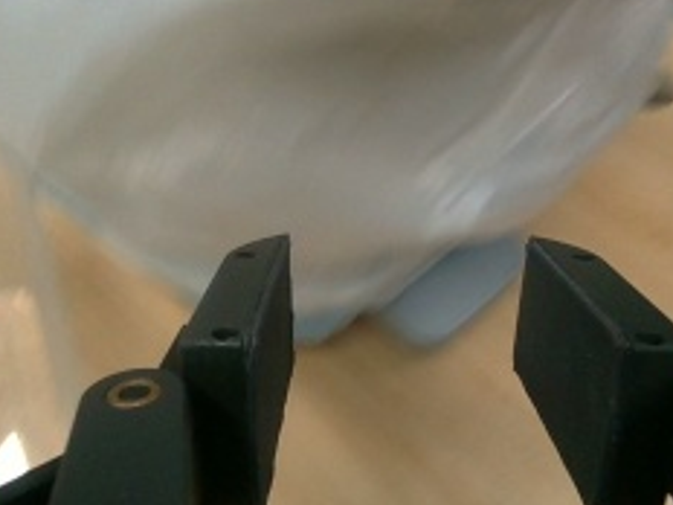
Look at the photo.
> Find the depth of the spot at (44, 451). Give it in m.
0.226 m
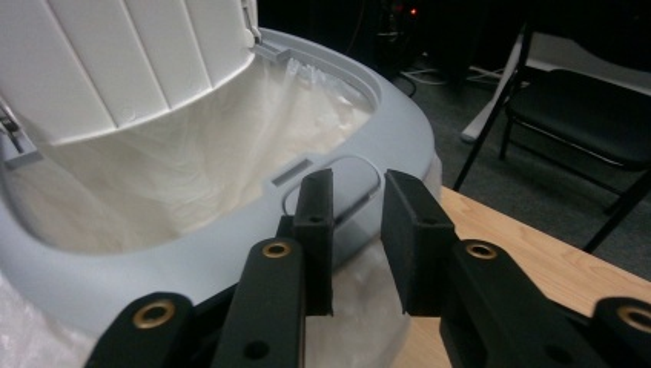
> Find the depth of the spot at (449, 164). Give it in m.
1.422 m
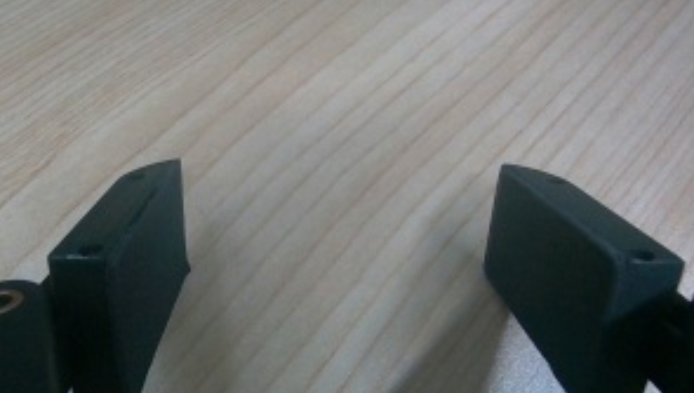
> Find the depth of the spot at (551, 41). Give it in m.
0.148 m
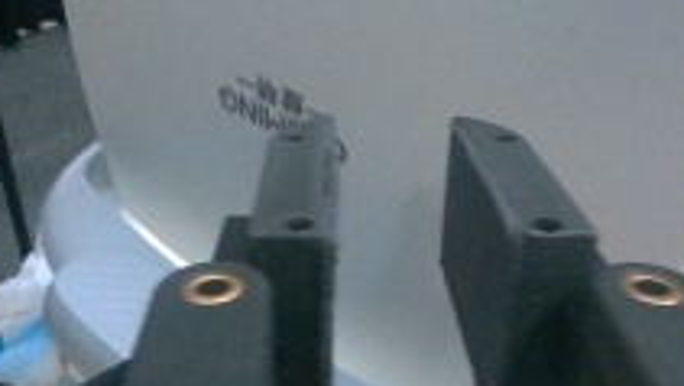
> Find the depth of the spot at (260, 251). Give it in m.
0.079 m
